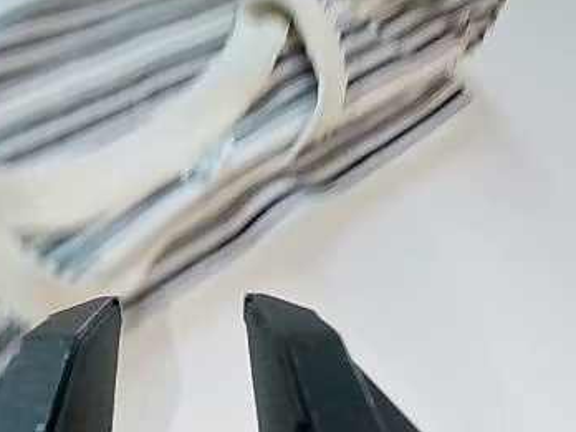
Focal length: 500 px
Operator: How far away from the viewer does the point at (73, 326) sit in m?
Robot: around 0.072 m
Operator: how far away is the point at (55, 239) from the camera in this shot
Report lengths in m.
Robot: around 0.150 m
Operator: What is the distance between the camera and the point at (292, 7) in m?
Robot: around 0.203 m
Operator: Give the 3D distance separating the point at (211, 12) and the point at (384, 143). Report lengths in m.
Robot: around 0.089 m
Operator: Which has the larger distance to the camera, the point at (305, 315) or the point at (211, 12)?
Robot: the point at (211, 12)
